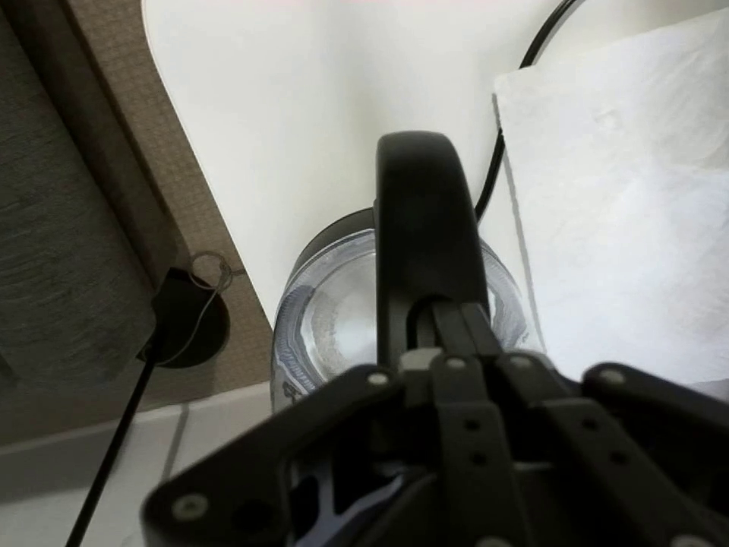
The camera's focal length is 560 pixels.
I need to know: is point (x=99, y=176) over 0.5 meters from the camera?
Yes.

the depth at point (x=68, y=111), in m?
Approx. 0.819 meters.

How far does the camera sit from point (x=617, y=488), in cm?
Approx. 8.0 centimeters.

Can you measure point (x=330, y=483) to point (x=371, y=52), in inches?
Approx. 10.3 inches.

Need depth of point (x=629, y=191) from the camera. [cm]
Approx. 34.4 centimeters.

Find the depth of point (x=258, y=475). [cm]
Approx. 9.1 centimeters.

